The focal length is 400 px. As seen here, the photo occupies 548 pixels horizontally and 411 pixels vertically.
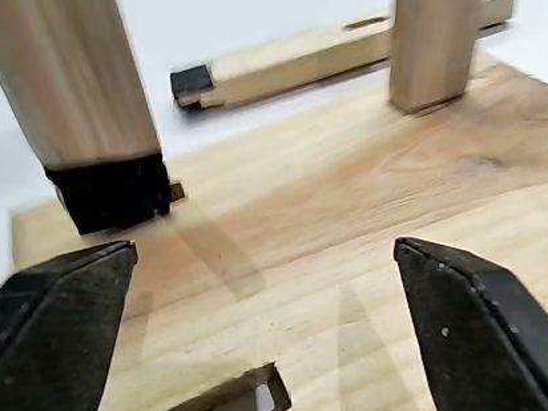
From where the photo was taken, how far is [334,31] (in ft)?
0.884

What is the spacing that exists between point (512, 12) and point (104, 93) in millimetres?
286

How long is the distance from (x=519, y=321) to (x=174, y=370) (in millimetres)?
88

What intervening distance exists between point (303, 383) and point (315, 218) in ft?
0.206

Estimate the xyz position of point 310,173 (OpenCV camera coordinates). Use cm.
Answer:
(1.5, -1.3, 17.3)

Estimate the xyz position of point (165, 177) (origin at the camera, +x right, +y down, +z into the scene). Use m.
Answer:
(-0.043, -0.011, 0.158)

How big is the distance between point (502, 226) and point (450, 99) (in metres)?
0.083

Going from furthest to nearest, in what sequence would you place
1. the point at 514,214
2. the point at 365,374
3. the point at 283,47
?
the point at 283,47 > the point at 514,214 > the point at 365,374

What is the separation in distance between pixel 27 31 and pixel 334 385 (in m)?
0.134

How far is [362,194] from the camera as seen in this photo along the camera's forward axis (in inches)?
6.30

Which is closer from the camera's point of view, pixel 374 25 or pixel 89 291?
pixel 89 291

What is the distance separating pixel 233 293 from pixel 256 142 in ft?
0.279

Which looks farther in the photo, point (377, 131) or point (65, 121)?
point (377, 131)

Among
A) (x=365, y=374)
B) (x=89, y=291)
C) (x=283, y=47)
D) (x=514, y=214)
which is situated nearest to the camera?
(x=89, y=291)

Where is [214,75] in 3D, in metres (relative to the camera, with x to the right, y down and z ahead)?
(-0.036, -0.079, 0.248)

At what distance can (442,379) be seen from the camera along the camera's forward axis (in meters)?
0.078

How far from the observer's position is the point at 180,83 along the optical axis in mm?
251

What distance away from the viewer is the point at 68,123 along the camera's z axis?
0.135 meters

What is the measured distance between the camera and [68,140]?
0.138 m

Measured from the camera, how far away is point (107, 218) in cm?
15.9

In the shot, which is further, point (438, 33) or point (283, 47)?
point (283, 47)

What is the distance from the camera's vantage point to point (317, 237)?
146 mm

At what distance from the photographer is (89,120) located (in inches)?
5.39
